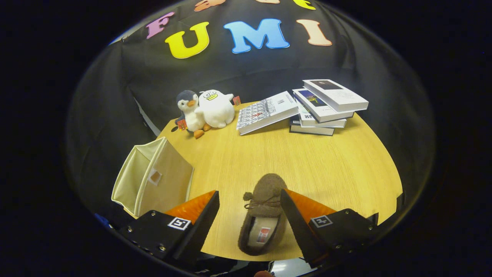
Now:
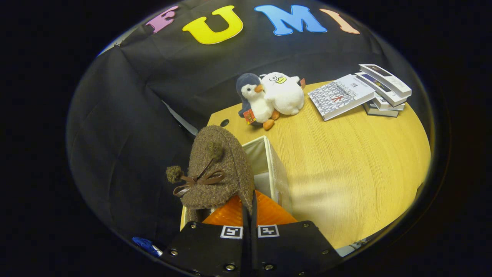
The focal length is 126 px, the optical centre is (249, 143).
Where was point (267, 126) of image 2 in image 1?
[196, 135]
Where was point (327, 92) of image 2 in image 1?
[253, 109]
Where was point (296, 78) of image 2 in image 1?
[231, 96]
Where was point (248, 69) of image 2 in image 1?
[205, 85]
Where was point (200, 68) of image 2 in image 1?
[169, 79]
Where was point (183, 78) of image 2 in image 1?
[156, 85]
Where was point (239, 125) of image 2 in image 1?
[182, 132]
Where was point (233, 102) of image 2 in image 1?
hidden
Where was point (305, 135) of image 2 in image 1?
[217, 146]
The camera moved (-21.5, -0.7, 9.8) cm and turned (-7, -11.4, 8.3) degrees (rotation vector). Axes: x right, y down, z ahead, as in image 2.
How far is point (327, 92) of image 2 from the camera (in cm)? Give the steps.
Same point in image 1: (253, 109)
Lens distortion: too large to triangulate
Depth ≈ 39.6 cm
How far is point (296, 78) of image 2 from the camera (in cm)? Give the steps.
Same point in image 1: (231, 96)
Lens distortion: too large to triangulate
Depth ≈ 43.7 cm
